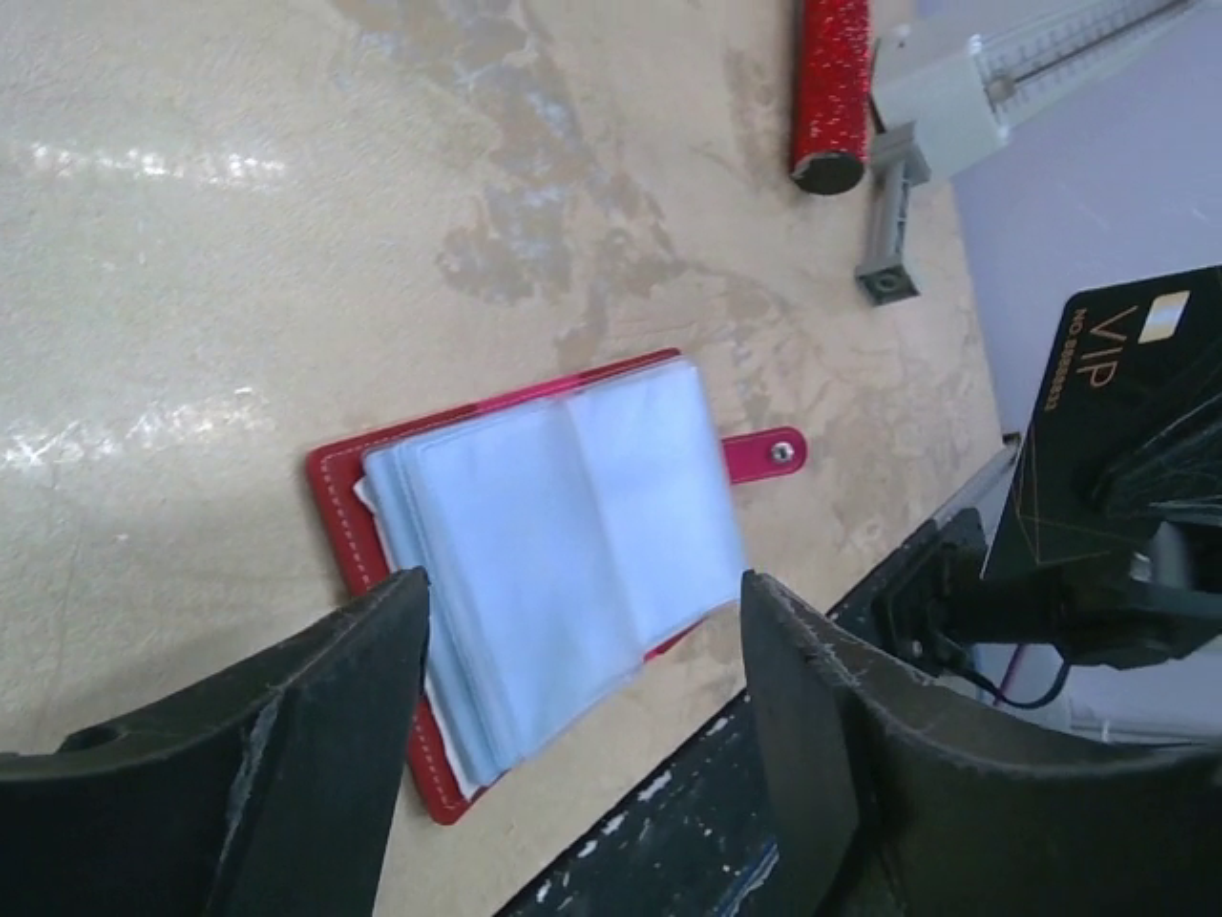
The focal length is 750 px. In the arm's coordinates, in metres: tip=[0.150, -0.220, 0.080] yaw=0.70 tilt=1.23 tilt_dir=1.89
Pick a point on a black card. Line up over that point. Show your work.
Black card: pixel (1135, 344)
Spot straight below the gripper: (386, 597)
Error right in the picture ≈ 0.081 m
Error up in the picture ≈ 0.052 m
Picture right, in the arm's axes = (cos(yaw), sin(yaw)) = (cos(0.70), sin(0.70)) = (0.765, 0.644)
Picture up, in the arm's axes = (-sin(yaw), cos(yaw)) = (-0.644, 0.765)
Move = error right × picture right + error up × picture up = 0.081 × (0.765, 0.644) + 0.052 × (-0.644, 0.765) = (0.028, 0.092) m
Goal = tip + move = (0.150, -0.220) + (0.028, 0.092) = (0.178, -0.128) m
Length of the move = √(0.028² + 0.092²) = 0.096 m
Lined up already (within 0.02 m)? 0.096 ≥ 0.02, so no
